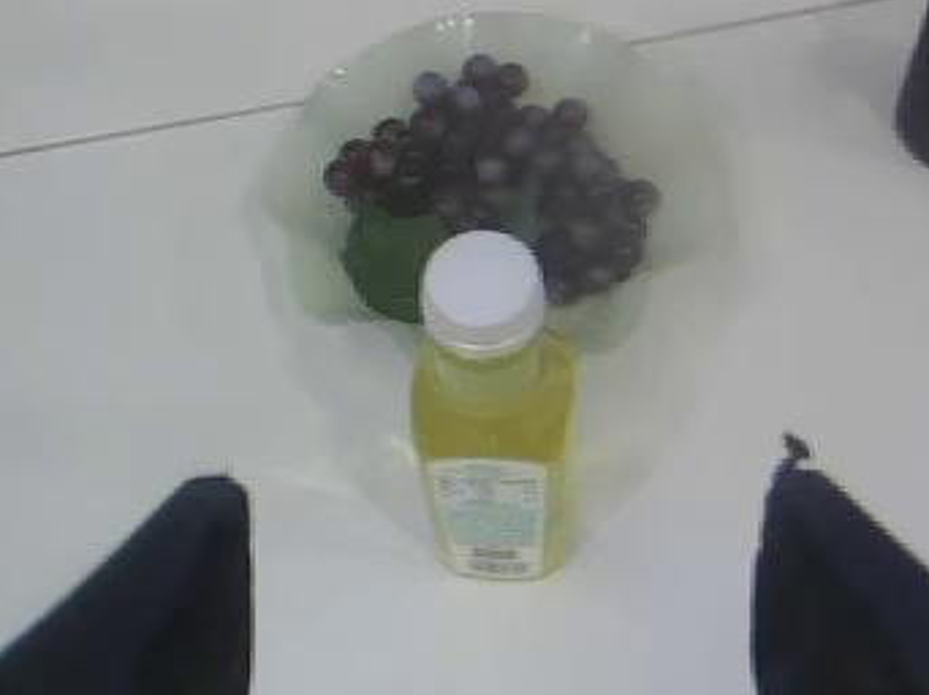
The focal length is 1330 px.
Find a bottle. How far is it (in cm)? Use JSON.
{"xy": [493, 384], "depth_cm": 45.5}
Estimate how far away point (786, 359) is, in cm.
63.7
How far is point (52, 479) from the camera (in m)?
0.63
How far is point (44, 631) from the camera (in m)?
0.09
